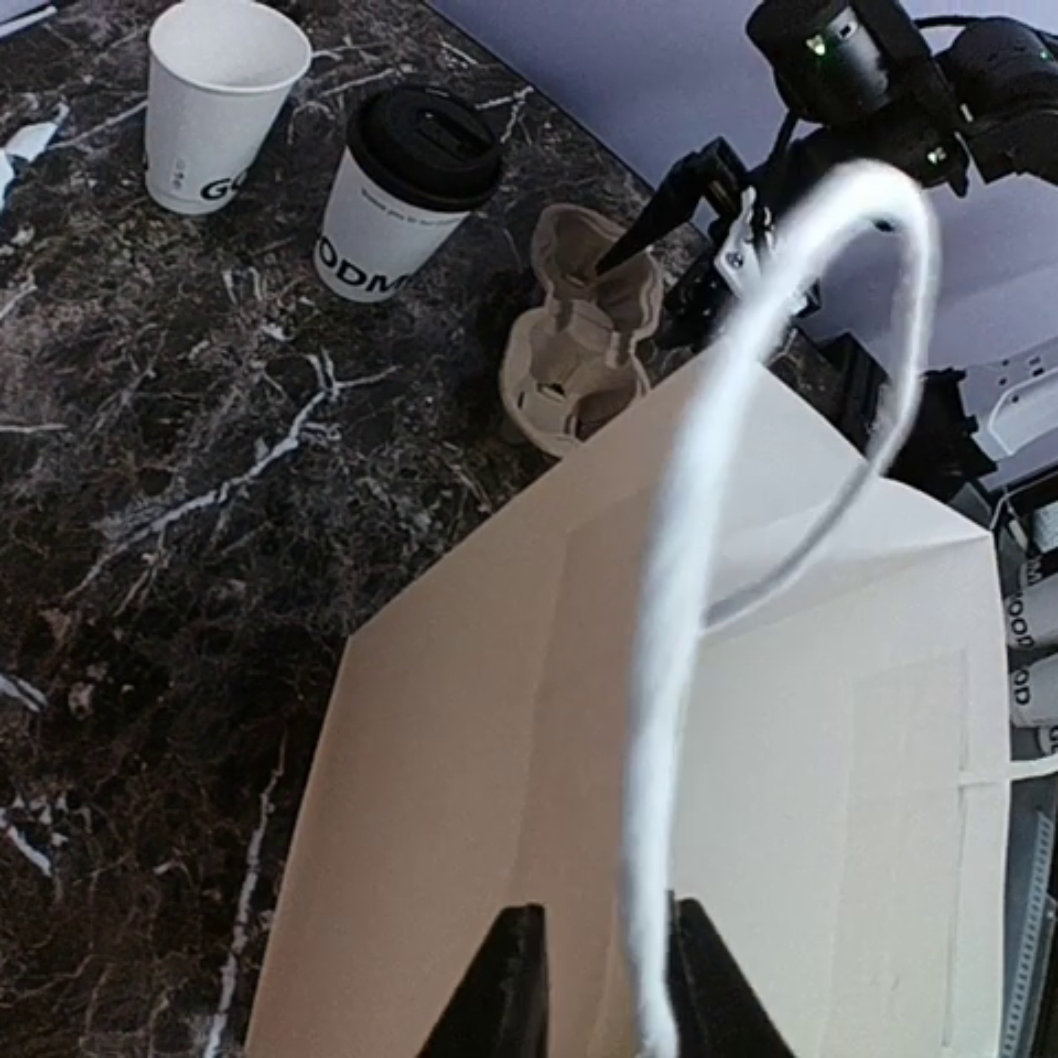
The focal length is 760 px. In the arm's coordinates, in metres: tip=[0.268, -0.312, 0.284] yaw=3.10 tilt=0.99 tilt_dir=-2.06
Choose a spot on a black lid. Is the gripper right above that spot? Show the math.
Black lid: pixel (433, 153)
Spot straight below the gripper: (327, 884)
Offset right in the image ≈ 0.002 m
Offset up in the image ≈ 0.325 m
Image right, in the arm's axes = (cos(yaw), sin(yaw)) = (cos(3.10), sin(3.10)) = (-0.999, 0.042)
Image up, in the arm's axes = (-sin(yaw), cos(yaw)) = (-0.042, -0.999)
Move = offset right × image right + offset up × image up = 0.002 × (-0.999, 0.042) + 0.325 × (-0.042, -0.999) = (-0.016, -0.325) m
Target = tip + move = (0.268, -0.312) + (-0.016, -0.325) = (0.252, -0.637) m
Length of the move = √((-0.016)² + (-0.325)²) = 0.325 m
Lined up (within 0.02 m)? 0.325 ≥ 0.02, so no
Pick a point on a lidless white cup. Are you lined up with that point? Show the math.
Lidless white cup: pixel (228, 56)
Spot straight below the gripper: (327, 884)
Offset right in the image ≈ -0.116 m
Offset up in the image ≈ 0.360 m
Image right, in the arm's axes = (cos(yaw), sin(yaw)) = (cos(3.10), sin(3.10)) = (-0.999, 0.042)
Image up, in the arm's axes = (-sin(yaw), cos(yaw)) = (-0.042, -0.999)
Move = offset right × image right + offset up × image up = -0.116 × (-0.999, 0.042) + 0.360 × (-0.042, -0.999) = (0.101, -0.365) m
Target = tip + move = (0.268, -0.312) + (0.101, -0.365) = (0.369, -0.677) m
Length of the move = √(0.101² + (-0.365)²) = 0.379 m
Lined up (within 0.02 m)? 0.379 ≥ 0.02, so no
